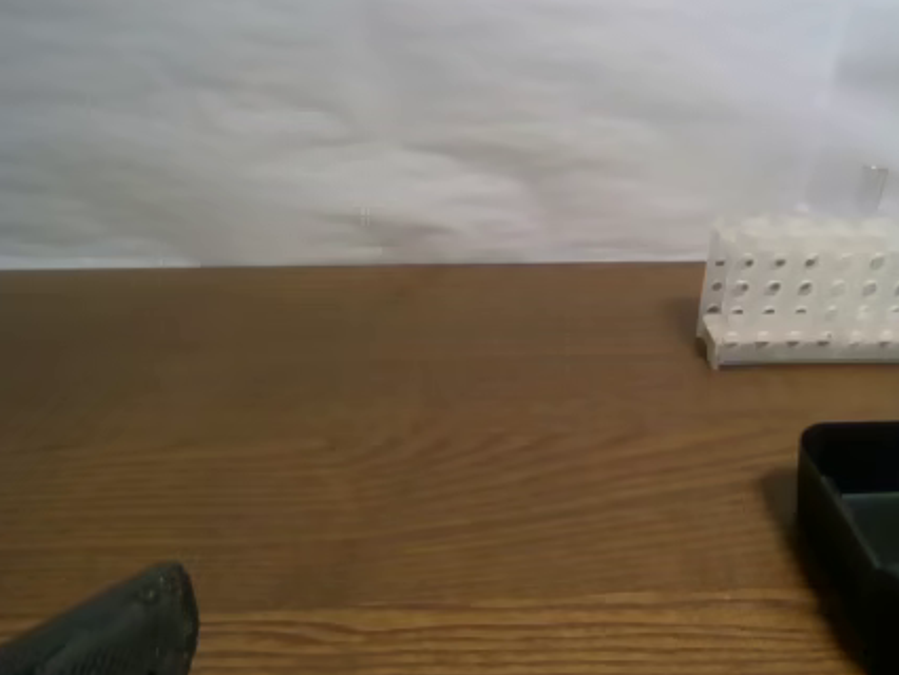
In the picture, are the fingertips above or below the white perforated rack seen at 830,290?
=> below
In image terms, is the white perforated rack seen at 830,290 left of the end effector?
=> no
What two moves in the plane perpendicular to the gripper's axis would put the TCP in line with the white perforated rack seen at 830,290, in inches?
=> 7.6 inches to the right, 3.5 inches down
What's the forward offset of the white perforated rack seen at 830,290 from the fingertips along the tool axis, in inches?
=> around 14.3 inches
